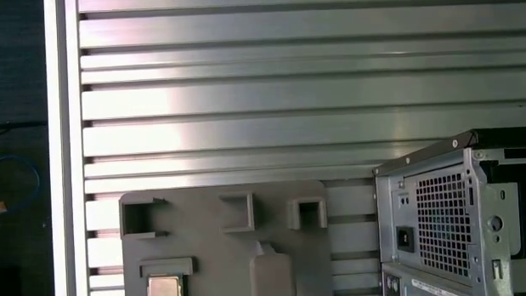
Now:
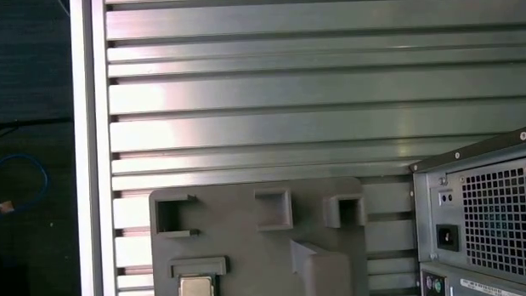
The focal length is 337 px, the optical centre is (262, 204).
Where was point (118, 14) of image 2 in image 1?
[92, 22]
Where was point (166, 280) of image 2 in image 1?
[135, 280]
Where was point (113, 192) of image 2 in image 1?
[86, 195]
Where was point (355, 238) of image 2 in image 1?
[318, 240]
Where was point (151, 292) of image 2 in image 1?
[122, 291]
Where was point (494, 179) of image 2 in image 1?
[440, 183]
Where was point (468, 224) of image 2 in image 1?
[421, 226]
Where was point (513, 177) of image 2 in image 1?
[453, 182]
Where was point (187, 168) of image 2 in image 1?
[158, 172]
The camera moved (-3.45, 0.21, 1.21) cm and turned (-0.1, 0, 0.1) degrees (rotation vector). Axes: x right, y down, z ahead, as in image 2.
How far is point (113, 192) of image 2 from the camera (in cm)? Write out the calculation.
Match in image 1: (86, 195)
Lens distortion: small
Corrected for the turn = (86, 195) rotated by (0.1, 0, -0.1) degrees = (86, 195)
Parallax in x = 86 − 113 = -27 px
Pixels from centre = 86 − 262 = -176 px
Depth = (focal length × move right − pixels from centre × move ahead) / parallax = (337 × (-3.45) − (-176) × 1.21) / (-27) = (-1162.65 − (-212.96)) / (-27) = -949.69 / (-27) = 35.2 cm
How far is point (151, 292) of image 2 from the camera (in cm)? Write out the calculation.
Match in image 1: (122, 291)
Lens distortion: small
Corrected for the turn = (122, 291) rotated by (0.1, 0, -0.1) degrees = (122, 291)
Parallax in x = 122 − 151 = -29 px
Pixels from centre = 122 − 262 = -140 px
Depth = (focal length × move right − pixels from centre × move ahead) / parallax = (337 × (-3.45) − (-140) × 1.21) / (-29) = (-1162.65 − (-169.4)) / (-29) = -993.25 / (-29) = 34.2 cm
